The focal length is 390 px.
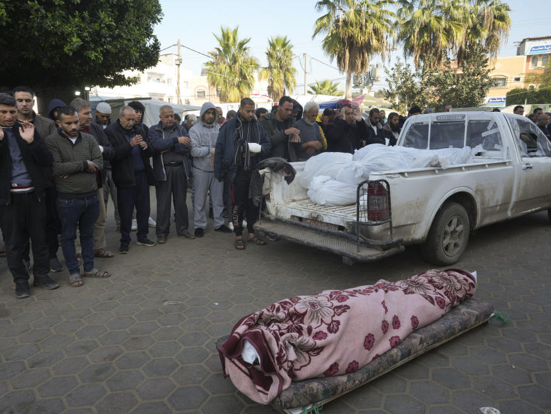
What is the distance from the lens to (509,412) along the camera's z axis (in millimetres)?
2399

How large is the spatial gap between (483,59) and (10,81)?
20.9 metres

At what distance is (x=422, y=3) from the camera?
20864mm

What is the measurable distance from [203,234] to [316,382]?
4471 millimetres

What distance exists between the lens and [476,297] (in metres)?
3.77

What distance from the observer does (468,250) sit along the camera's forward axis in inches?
222

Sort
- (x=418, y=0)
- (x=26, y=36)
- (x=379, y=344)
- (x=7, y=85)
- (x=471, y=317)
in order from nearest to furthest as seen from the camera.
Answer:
(x=379, y=344)
(x=471, y=317)
(x=26, y=36)
(x=7, y=85)
(x=418, y=0)

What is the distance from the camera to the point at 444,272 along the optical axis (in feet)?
11.6

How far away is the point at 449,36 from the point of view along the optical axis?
20699 millimetres

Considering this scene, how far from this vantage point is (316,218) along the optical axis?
15.1 ft

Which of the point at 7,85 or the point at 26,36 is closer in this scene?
the point at 26,36

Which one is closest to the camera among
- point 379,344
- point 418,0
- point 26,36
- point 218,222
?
point 379,344

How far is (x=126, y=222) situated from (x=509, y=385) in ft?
15.6

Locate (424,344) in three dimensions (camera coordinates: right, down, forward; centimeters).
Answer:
(109, 100, 288)

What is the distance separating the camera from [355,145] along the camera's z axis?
8.17 metres

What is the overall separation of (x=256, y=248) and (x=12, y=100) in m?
3.52

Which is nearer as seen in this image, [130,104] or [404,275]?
[404,275]

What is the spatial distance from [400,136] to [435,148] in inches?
23.9

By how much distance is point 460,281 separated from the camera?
3395 millimetres

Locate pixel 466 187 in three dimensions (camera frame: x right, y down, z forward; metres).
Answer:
(2.29, -0.24, 4.74)

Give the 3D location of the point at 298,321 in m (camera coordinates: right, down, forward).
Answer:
(0.15, 0.73, 2.51)

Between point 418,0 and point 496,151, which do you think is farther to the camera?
point 418,0

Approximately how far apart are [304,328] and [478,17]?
80.5 ft
